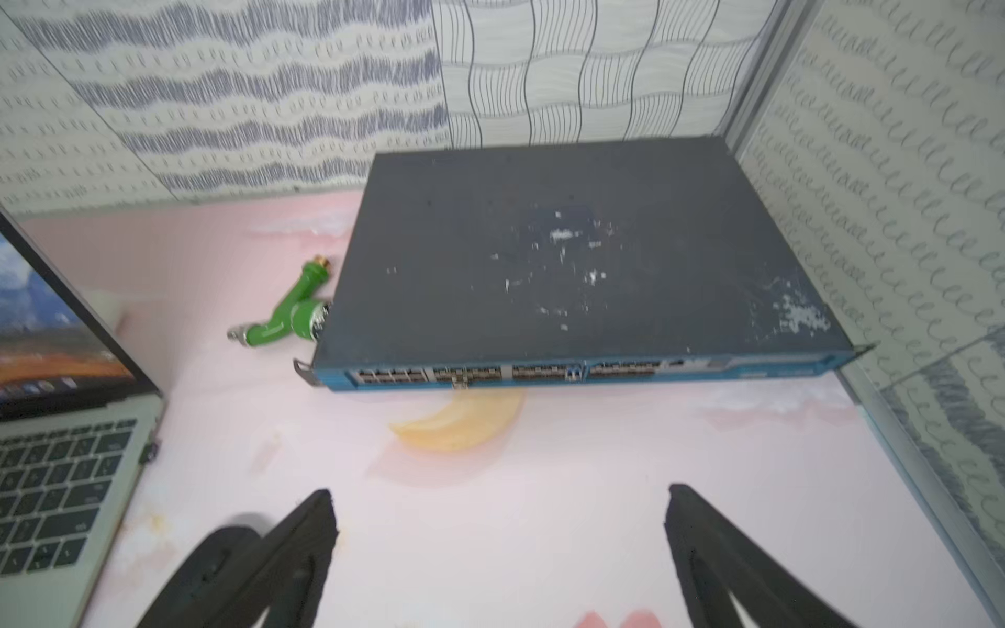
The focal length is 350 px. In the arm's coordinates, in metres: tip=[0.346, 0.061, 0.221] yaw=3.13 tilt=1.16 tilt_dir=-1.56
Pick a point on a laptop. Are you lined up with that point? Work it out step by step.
Laptop: at (81, 404)
Spot straight below the gripper: (513, 578)
Offset right in the image ≈ -0.384 m
Offset up in the image ≈ 0.114 m
Image right, in the arm's axes = (cos(yaw), sin(yaw)) = (cos(3.13), sin(3.13)) = (-1.000, 0.012)
Image up, in the arm's axes = (-sin(yaw), cos(yaw)) = (-0.012, -1.000)
Move = offset right × image right + offset up × image up = -0.384 × (-1.000, 0.012) + 0.114 × (-0.012, -1.000) = (0.383, -0.119) m
Target = tip + move = (0.346, 0.061) + (0.383, -0.119) = (0.729, -0.058) m
Distance to move = √(0.383² + (-0.119)²) = 0.401 m
Lined up (within 0.02 m)? 0.401 ≥ 0.02, so no
